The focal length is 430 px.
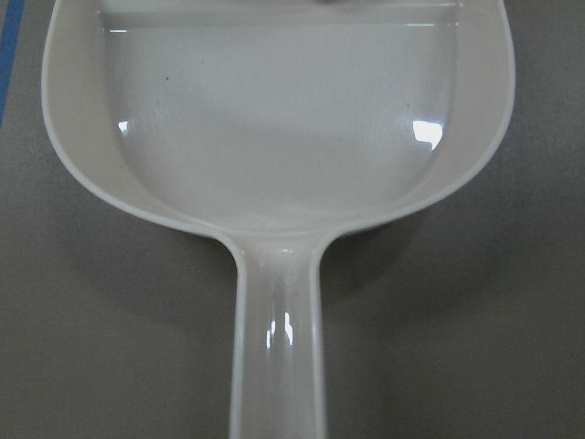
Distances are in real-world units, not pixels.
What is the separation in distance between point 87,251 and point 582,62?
0.300m

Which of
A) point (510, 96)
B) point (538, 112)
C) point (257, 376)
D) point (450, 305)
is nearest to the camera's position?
point (257, 376)

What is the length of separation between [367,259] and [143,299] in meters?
0.118

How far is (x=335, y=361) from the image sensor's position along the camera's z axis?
0.212m

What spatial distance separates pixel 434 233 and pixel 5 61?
26.6 cm

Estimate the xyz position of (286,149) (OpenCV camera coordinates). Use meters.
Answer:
(-0.004, -0.040, 0.233)

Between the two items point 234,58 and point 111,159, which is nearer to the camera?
point 111,159

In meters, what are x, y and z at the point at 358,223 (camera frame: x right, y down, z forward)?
(0.026, 0.001, 0.170)

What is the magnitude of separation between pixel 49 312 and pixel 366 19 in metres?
0.239

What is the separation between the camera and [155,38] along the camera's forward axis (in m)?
0.248

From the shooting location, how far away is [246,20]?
9.82 inches

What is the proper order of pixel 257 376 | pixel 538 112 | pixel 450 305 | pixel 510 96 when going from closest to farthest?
pixel 257 376 < pixel 510 96 < pixel 450 305 < pixel 538 112

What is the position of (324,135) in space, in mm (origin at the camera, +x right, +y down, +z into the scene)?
(18, -48, 235)

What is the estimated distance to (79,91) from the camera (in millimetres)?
224

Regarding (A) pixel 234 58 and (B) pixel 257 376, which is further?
(A) pixel 234 58

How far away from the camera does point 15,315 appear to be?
8.59 inches

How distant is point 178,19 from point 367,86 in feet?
0.387

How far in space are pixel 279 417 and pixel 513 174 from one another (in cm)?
18.0

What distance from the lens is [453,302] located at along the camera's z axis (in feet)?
0.716

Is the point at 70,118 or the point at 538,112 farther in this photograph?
the point at 538,112

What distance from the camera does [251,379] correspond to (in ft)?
0.479

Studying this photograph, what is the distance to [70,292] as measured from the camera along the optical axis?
221mm

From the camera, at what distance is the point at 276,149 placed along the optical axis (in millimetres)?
233
